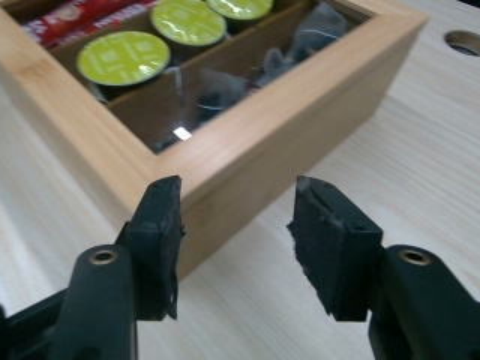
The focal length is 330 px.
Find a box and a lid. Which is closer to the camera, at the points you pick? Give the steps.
Box: at (239, 161), depth ≈ 14.7 cm
Lid: at (125, 57), depth ≈ 19.1 cm
Depths: 14.7 < 19.1
Answer: box
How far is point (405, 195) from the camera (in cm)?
23.5
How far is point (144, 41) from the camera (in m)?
0.200
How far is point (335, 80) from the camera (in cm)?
17.5
